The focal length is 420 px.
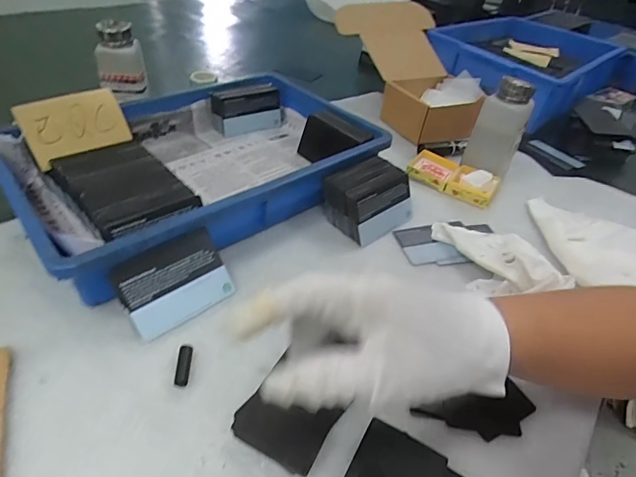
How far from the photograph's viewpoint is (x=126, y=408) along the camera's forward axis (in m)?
0.287

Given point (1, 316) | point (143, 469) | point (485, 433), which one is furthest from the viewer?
point (1, 316)

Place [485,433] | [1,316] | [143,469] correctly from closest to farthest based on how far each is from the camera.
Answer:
1. [143,469]
2. [485,433]
3. [1,316]

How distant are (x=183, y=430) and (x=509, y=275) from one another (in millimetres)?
310

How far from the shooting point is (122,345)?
32.1 cm

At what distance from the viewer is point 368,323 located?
21.1cm

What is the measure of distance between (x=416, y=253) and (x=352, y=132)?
0.167 metres

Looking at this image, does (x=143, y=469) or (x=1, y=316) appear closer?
(x=143, y=469)

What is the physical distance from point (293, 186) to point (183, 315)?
0.160 m

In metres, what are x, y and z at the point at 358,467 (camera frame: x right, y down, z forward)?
(0.025, 0.142, 0.261)

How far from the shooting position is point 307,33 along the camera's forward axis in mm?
1113

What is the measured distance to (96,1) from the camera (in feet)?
4.355

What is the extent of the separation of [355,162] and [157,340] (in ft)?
0.872

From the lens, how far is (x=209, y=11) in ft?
5.981

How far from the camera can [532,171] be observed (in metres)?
0.596

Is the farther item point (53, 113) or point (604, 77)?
point (604, 77)

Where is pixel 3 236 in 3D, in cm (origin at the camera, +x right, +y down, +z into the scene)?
(-29.9, -0.2, 40.1)

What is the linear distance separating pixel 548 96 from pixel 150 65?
4.254 ft

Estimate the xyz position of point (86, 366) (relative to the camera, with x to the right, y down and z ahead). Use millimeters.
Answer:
(-169, 93, 306)

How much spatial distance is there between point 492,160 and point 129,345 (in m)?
0.471

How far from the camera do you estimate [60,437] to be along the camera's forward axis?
0.269m

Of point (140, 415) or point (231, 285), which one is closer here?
point (140, 415)

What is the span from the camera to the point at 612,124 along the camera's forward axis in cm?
61.6
